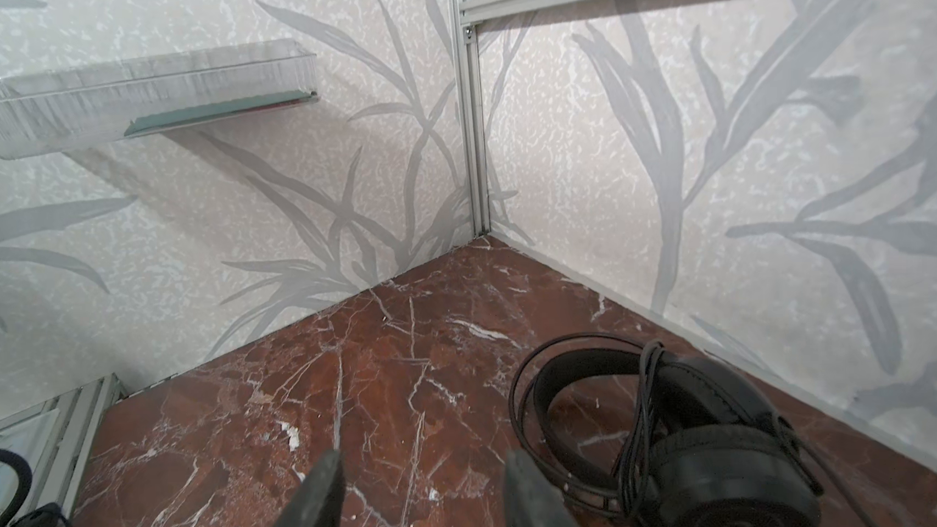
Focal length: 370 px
### Holding the camera still, in which sideways direction must the headphones be moved to be centred in the image?
1: right 2: left
2

### In this wrist camera shot, should the earcup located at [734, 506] be moved to the right or to the left to line up with the gripper?
1: right 2: left
2

